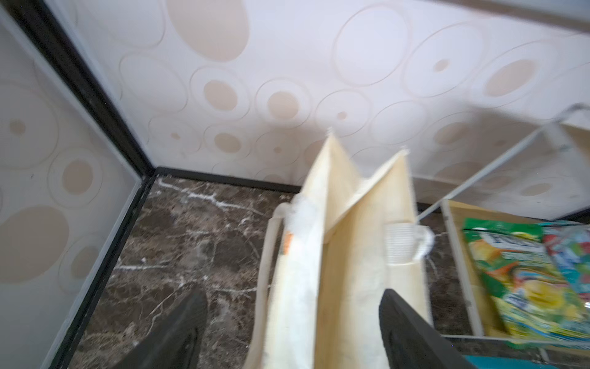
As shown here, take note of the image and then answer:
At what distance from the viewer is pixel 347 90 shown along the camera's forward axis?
348 mm

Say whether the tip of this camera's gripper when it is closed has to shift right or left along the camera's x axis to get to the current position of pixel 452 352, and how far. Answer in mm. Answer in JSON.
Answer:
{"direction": "right", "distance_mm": 49}

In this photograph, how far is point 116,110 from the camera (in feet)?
1.283

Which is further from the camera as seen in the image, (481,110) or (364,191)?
(481,110)

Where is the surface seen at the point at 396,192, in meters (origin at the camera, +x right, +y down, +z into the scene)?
(0.115, 0.008, 0.226)

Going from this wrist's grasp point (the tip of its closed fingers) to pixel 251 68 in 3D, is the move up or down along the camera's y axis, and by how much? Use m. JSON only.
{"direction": "up", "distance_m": 0.221}

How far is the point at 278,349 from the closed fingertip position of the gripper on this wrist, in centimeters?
10.5

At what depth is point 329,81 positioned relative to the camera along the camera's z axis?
336 millimetres

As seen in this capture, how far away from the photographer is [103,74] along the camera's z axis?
344mm

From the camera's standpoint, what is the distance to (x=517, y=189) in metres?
0.538

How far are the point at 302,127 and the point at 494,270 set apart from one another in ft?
1.211

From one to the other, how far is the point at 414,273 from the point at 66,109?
0.535 meters

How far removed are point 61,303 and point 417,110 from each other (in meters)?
0.707

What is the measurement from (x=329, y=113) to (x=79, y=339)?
21.73 inches

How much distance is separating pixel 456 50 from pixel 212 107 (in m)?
0.393

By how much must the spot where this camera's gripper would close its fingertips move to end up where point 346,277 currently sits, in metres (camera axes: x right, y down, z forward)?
(0.065, 0.051, 0.148)

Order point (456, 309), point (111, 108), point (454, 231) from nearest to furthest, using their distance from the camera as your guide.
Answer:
1. point (454, 231)
2. point (111, 108)
3. point (456, 309)

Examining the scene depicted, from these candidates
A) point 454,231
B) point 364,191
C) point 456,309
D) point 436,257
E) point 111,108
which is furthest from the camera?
point 436,257

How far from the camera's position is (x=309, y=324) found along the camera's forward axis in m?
0.186

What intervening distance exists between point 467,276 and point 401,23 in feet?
1.150

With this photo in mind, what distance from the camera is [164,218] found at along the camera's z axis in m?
0.450

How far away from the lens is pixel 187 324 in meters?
0.077

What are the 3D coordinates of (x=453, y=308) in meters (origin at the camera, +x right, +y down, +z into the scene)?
(0.348, 0.250, 0.445)

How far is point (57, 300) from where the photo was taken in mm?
354

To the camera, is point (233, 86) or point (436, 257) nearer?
point (233, 86)

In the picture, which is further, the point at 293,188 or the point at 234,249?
the point at 293,188

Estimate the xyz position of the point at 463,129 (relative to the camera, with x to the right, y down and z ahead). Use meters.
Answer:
(0.333, -0.100, 0.400)
